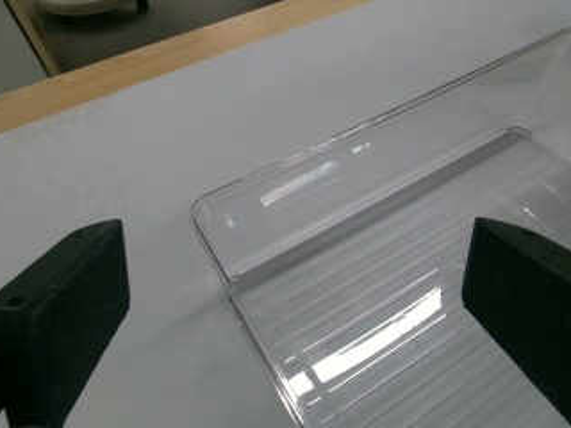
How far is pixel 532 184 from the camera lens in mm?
271

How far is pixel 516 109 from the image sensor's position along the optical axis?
0.313 metres

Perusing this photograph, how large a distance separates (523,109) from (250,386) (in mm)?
286

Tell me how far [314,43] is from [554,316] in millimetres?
358

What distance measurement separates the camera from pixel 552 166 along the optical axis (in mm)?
281

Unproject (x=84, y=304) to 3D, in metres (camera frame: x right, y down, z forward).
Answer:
(-0.038, 0.017, 0.070)

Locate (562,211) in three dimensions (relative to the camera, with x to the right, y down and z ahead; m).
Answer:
(0.175, -0.002, 0.259)

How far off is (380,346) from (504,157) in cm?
17.0

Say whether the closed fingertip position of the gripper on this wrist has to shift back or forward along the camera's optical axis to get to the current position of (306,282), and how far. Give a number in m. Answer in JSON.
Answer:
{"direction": "forward", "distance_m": 0.116}

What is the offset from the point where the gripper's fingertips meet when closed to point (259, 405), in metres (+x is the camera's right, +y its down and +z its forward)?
(-0.013, 0.088, 0.077)

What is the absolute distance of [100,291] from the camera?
0.251ft

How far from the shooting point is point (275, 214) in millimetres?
259

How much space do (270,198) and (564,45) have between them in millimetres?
201

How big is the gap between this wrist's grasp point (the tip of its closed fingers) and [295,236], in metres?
0.135

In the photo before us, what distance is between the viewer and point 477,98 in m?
0.321

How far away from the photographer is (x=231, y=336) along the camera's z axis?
0.691 feet

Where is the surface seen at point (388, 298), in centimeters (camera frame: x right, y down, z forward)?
(5.7, 4.8, 22.4)

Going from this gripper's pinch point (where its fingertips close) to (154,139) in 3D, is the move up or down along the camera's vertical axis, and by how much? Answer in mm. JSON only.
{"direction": "up", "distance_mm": 67}

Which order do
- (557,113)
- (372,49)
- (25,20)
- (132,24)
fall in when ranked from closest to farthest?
(557,113)
(372,49)
(25,20)
(132,24)

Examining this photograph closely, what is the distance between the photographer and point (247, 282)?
9.05 inches

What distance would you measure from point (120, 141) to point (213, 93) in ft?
0.299

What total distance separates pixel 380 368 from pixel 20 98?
0.399 meters

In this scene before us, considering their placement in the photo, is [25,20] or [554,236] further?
[25,20]

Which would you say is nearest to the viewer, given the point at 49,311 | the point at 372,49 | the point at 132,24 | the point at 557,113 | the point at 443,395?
the point at 49,311

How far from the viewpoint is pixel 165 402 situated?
191 millimetres

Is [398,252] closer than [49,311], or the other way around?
[49,311]
